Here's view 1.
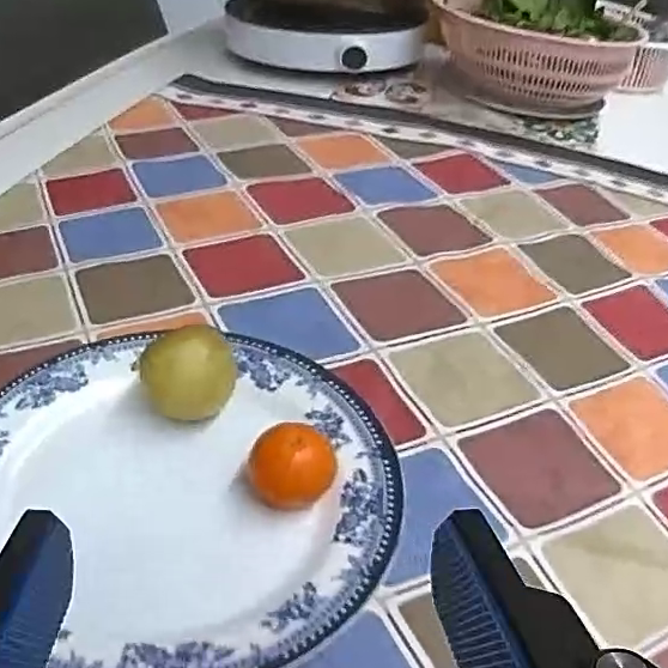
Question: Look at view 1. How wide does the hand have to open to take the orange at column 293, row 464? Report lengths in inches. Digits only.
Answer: 1.6

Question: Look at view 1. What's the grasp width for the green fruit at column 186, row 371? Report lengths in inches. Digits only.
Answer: 1.9

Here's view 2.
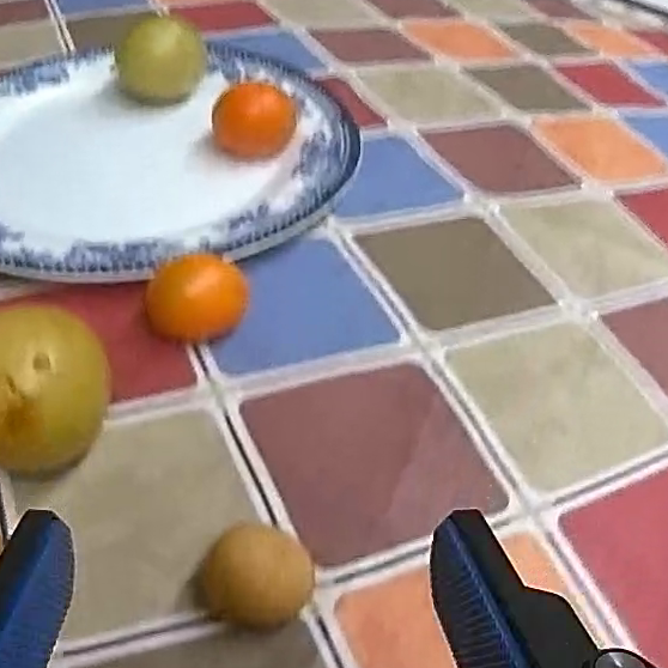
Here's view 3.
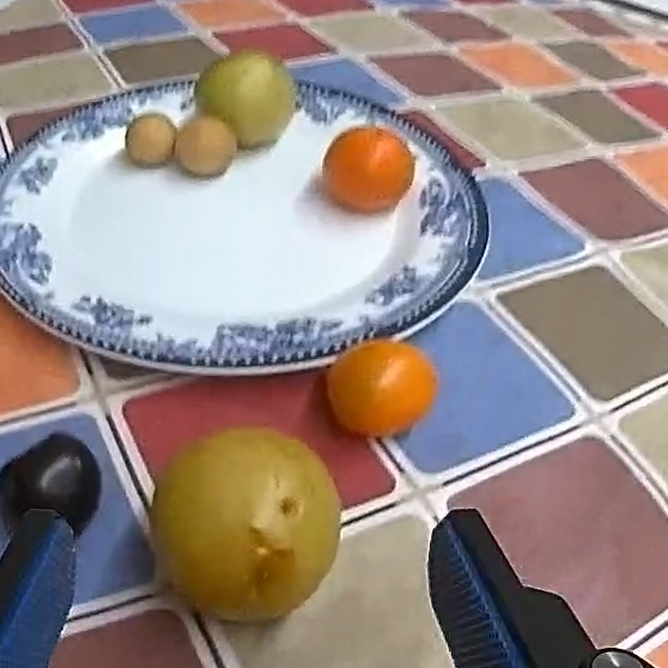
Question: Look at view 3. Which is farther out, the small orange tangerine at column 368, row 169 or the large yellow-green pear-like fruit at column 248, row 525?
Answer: small orange tangerine

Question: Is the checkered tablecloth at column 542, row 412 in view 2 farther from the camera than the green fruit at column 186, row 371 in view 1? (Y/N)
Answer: N

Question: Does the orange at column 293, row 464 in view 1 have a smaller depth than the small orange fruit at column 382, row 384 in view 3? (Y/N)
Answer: N

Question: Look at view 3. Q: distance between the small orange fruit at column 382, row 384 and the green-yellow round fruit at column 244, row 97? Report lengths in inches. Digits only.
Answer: 6.9

